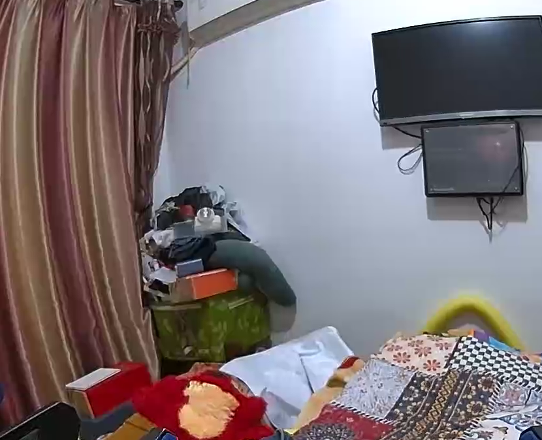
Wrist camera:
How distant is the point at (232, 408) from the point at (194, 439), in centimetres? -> 12.3 centimetres
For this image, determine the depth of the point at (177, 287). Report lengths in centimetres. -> 170.7 centimetres
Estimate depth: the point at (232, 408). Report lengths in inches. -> 31.0 inches
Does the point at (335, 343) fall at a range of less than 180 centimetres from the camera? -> Yes
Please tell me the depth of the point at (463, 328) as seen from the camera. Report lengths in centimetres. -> 150.2 centimetres
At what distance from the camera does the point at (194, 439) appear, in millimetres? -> 689 millimetres
